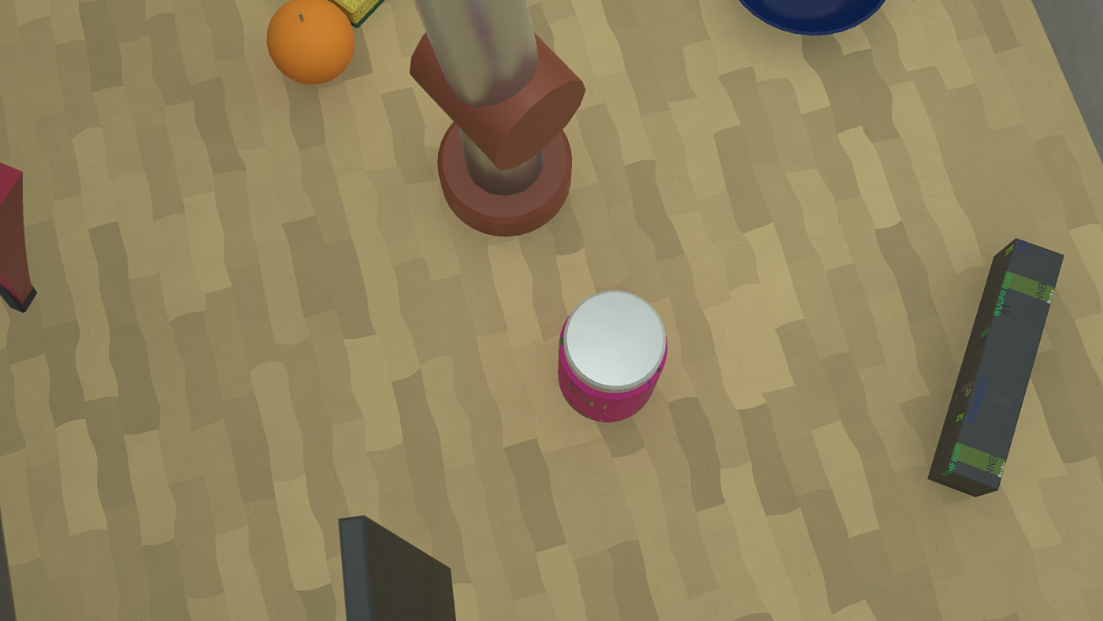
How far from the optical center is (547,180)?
837mm

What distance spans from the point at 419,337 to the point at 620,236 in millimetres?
169

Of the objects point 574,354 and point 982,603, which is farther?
point 982,603

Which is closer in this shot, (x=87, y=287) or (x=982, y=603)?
(x=982, y=603)

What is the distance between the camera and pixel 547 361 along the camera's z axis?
0.837 m

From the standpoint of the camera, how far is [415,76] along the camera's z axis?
720 mm

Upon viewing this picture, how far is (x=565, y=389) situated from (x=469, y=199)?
15.7 cm

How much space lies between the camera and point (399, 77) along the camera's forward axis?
89.8cm

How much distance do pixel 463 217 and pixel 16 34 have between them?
15.52 inches

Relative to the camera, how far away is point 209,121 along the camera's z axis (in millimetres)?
887

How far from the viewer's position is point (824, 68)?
90.1 cm

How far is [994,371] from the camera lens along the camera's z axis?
2.595 ft

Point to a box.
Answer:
(996, 369)

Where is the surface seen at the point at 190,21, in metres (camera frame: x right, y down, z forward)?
(-0.288, -0.230, 0.910)

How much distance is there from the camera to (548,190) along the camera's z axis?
2.740ft

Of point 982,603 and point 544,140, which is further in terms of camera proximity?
point 982,603

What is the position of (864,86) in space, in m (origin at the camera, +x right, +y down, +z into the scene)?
(0.246, -0.176, 0.897)

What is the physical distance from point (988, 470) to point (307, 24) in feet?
1.894
